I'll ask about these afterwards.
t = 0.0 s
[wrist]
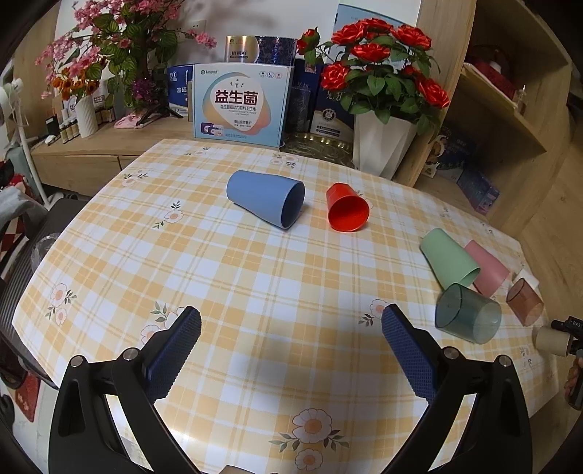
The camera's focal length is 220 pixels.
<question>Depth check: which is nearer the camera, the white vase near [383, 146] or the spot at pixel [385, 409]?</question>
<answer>the spot at pixel [385, 409]</answer>
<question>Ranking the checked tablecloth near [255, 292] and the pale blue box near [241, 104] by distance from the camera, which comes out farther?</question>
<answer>the pale blue box</answer>
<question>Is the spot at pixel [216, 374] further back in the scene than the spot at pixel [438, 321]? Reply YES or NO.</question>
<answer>NO</answer>
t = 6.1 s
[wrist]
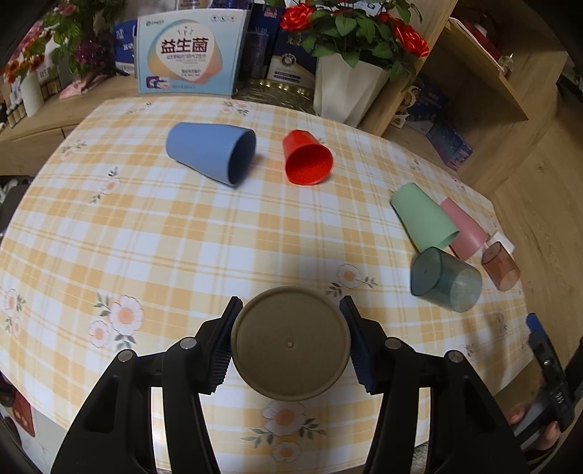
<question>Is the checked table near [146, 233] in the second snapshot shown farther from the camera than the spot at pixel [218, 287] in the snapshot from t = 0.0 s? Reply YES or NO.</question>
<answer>NO</answer>
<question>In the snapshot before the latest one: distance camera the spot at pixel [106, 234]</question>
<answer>272 millimeters</answer>
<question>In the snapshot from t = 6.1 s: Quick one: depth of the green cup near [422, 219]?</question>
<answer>275 millimeters</answer>
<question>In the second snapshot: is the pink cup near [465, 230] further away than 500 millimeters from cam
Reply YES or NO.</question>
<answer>NO</answer>
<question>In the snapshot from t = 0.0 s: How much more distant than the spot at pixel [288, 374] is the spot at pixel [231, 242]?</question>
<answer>105 millimeters</answer>
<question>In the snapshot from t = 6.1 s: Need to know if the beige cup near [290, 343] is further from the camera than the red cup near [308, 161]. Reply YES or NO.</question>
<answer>NO</answer>
